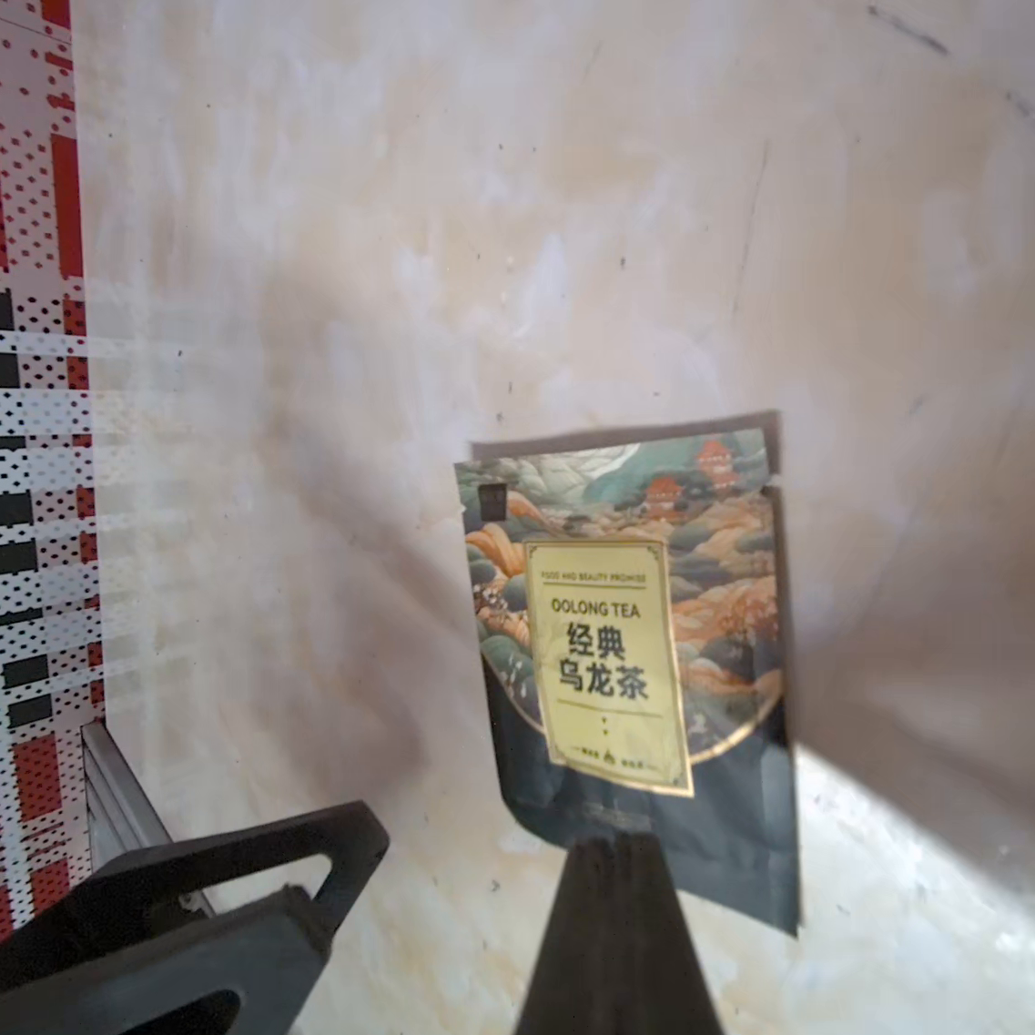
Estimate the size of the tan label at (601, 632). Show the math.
Physical size ≈ 5.2 cm
Endpoints: (591, 540), (619, 782)
Size in pixels = sqrt((619 - 591)^2 + (782 - 540)^2) = 244 px
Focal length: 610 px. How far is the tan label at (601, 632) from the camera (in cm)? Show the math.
Depth = focal length * physical size / size in pixels = 610 * 5.2 / 244 = 13.0 cm
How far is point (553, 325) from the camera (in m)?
0.134
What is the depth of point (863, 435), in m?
0.099
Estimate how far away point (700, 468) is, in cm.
11.6
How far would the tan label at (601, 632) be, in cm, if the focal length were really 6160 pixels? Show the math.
Depth = focal length * physical size / size in pixels = 6160 * 5.2 / 244 = 131.3 cm
